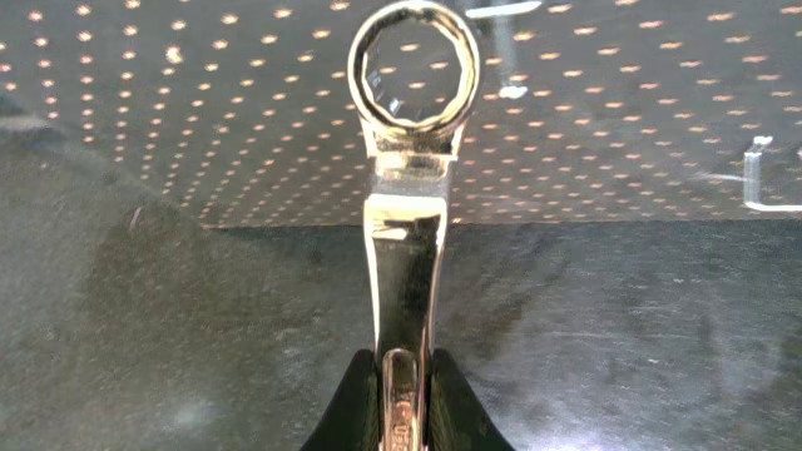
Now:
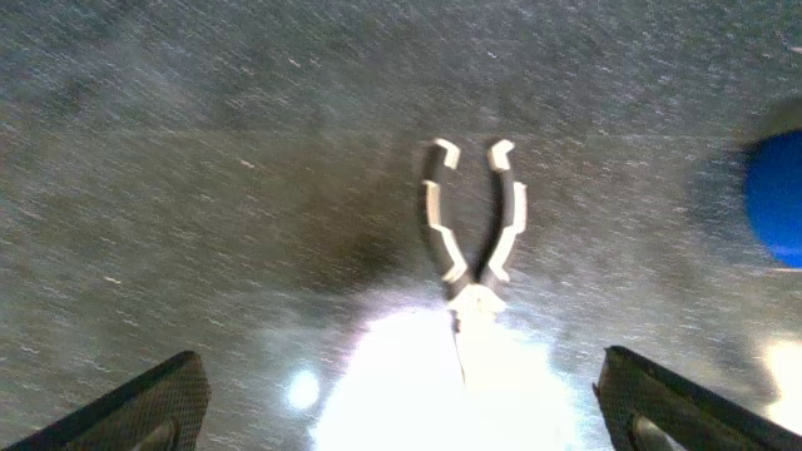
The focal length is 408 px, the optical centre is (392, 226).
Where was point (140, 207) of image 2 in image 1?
[549, 380]
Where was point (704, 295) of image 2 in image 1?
out of view
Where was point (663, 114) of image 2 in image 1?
out of view
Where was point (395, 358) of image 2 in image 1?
out of view
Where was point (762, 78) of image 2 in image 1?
out of view
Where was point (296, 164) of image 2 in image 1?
[669, 348]
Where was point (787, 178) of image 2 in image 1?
out of view
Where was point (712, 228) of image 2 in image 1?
out of view
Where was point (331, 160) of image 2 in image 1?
[699, 345]
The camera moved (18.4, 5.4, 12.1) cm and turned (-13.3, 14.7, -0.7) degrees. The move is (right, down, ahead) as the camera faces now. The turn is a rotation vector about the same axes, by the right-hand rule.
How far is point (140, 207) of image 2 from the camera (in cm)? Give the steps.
Match in image 1: (549, 380)
Lens distortion: small
Corrected for the turn = (549, 380) rotated by (13.3, -14.7, 0.7) degrees = (431, 274)
Parallax in x = 431 − 140 = 291 px
Pixels from centre = 431 − 392 = 39 px
Depth = (focal length × move right − pixels from centre × move ahead) ÷ parallax = (408 × 18.4 − 39 × 12.1) ÷ 291 = (7507.2 − 471.9) ÷ 291 = 7035.3 ÷ 291 = 24.2 cm
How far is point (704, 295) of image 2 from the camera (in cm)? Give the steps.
Match in image 1: out of view, so can't triangulate
Depth ≈ 25.5 cm
